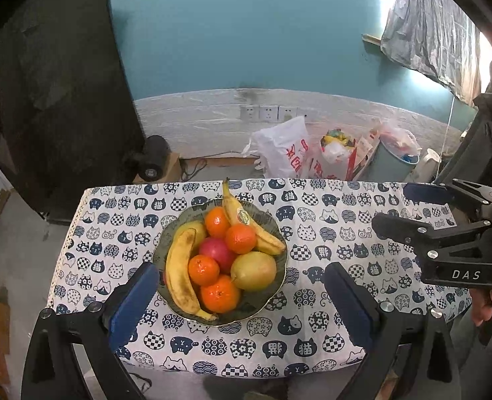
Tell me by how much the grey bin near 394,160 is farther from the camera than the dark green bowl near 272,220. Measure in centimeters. 37.4 cm
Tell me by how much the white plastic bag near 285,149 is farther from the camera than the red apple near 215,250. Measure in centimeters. 49.0 cm
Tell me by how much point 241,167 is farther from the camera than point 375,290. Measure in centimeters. 74.7 cm
